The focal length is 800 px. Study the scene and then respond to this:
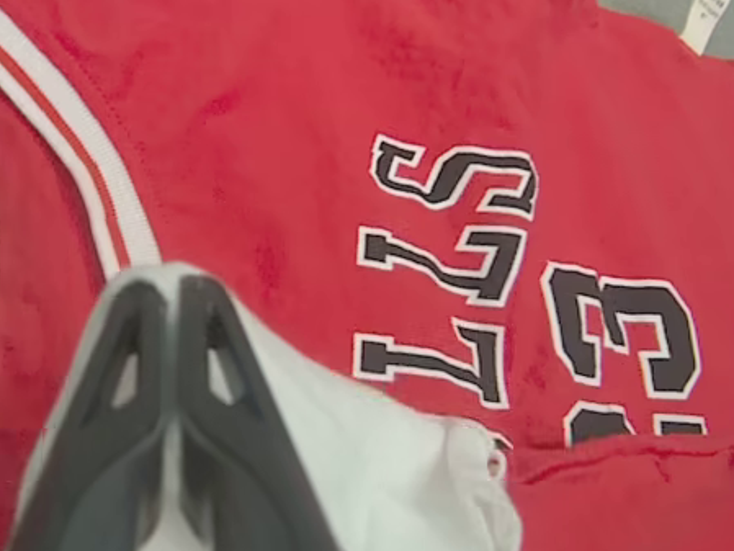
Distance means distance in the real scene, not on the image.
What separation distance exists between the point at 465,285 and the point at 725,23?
324 millimetres

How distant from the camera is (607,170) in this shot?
33.2 cm

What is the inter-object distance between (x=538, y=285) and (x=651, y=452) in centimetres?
6.2

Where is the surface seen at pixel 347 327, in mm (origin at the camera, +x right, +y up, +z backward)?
(-6, -15, -233)

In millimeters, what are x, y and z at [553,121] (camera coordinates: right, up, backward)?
(66, 57, -318)

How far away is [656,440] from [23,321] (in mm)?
206

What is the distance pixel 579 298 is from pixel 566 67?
0.096 m

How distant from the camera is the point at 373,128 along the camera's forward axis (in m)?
0.263

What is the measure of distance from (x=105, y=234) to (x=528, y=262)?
0.150 m

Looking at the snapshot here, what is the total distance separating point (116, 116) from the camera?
20.3 cm

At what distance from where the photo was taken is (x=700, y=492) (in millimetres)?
293

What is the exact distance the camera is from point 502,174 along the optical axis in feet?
0.947

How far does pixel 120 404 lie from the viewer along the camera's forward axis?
0.265 feet

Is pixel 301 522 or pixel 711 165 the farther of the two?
pixel 711 165

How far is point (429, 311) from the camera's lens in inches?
10.04

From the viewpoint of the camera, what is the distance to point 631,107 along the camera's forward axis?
36.0cm

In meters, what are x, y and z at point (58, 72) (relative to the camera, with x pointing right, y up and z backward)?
(-0.078, 0.053, -0.194)

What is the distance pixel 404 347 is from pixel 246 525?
174 millimetres

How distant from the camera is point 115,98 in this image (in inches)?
8.09
